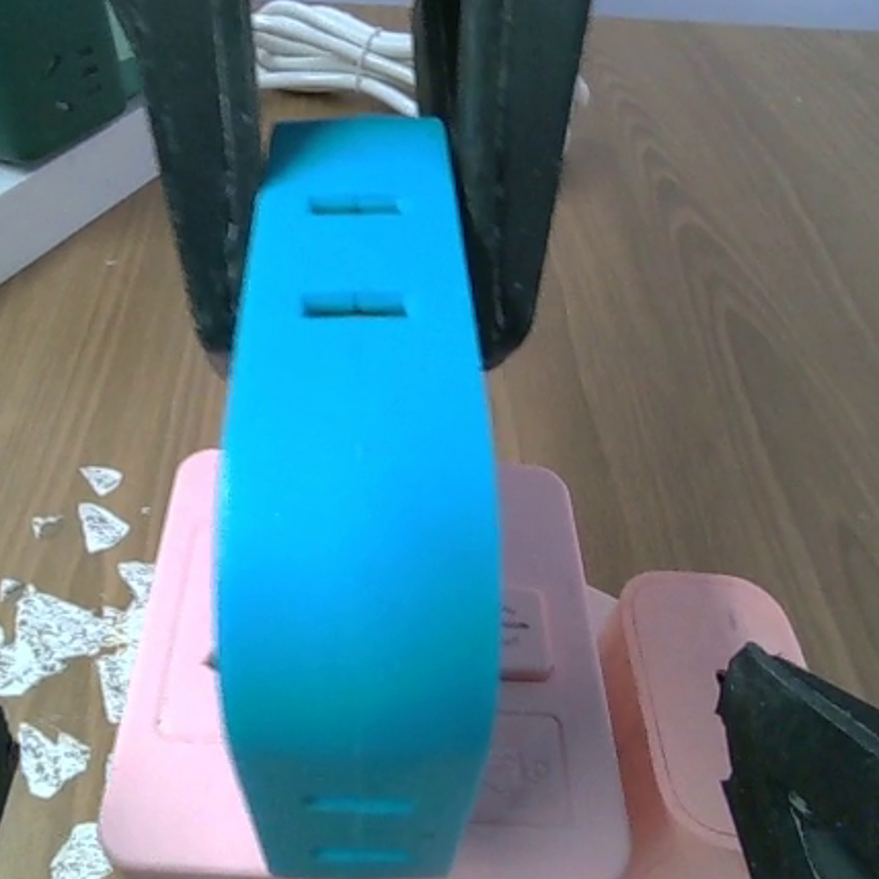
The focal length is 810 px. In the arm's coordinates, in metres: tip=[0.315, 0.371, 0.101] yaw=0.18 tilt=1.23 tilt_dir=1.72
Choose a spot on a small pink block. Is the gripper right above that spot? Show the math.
Small pink block: at (547, 845)
Going straight down, the gripper lands at: (364, 708)
Offset right in the image ~ 0.020 m
Offset up in the image ~ -0.015 m
Image right, in the arm's axes = (cos(yaw), sin(yaw)) = (cos(0.18), sin(0.18)) = (0.984, 0.179)
Image up, in the arm's axes = (-sin(yaw), cos(yaw)) = (-0.179, 0.984)
Move = offset right * image right + offset up * image up = 0.020 * (0.984, 0.179) + (-0.015) * (-0.179, 0.984) = (0.022, -0.011) m
Target = tip + move = (0.315, 0.371) + (0.022, -0.011) = (0.337, 0.360) m
Length of the move = sqrt(0.022**2 + (-0.011)**2) = 0.025 m
Lined up (within 0.02 m)? 0.025 >= 0.02, so no
